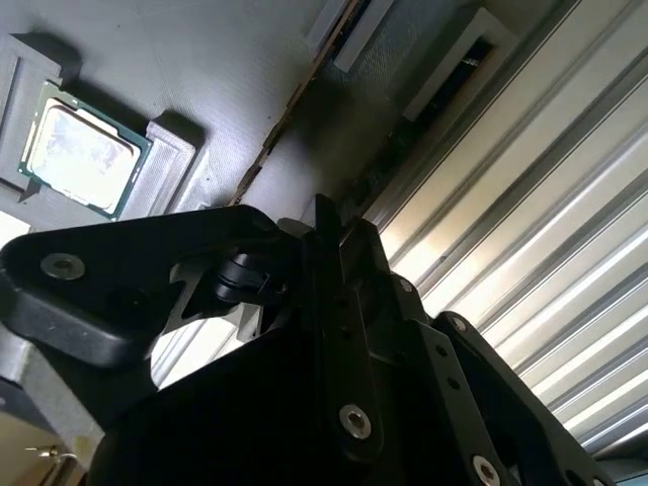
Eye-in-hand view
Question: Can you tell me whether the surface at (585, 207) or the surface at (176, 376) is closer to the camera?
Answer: surface at (585, 207)

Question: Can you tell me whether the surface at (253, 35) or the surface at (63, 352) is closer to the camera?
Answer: surface at (63, 352)

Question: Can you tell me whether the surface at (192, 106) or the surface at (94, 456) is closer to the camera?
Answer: surface at (94, 456)

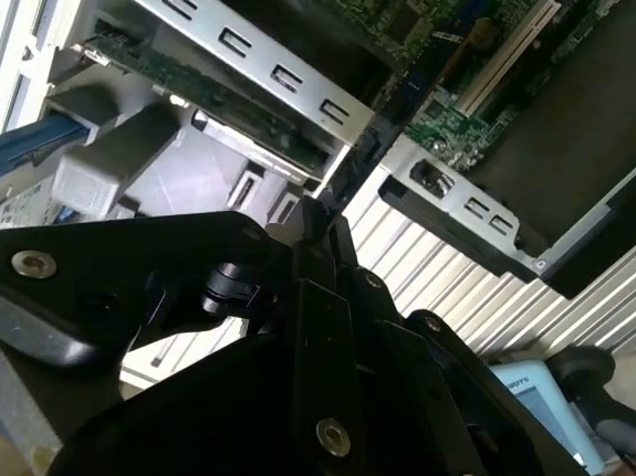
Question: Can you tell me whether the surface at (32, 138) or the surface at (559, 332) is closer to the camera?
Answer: surface at (32, 138)

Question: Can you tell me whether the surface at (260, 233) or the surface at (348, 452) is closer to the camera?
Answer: surface at (348, 452)

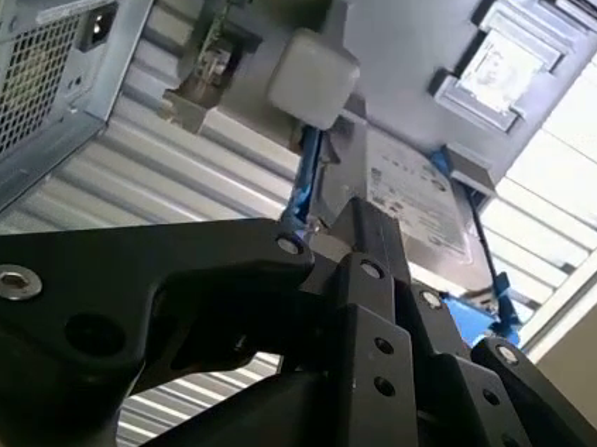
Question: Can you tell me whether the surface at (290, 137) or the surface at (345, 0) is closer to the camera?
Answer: surface at (345, 0)

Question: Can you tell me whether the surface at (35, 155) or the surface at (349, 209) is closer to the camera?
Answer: surface at (349, 209)

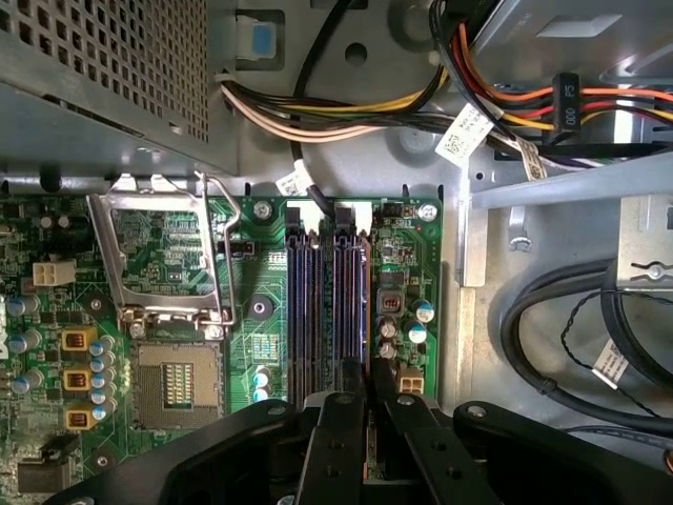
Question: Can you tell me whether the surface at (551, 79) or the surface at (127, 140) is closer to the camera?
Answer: surface at (127, 140)

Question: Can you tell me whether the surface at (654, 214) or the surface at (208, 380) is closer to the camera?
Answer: surface at (654, 214)

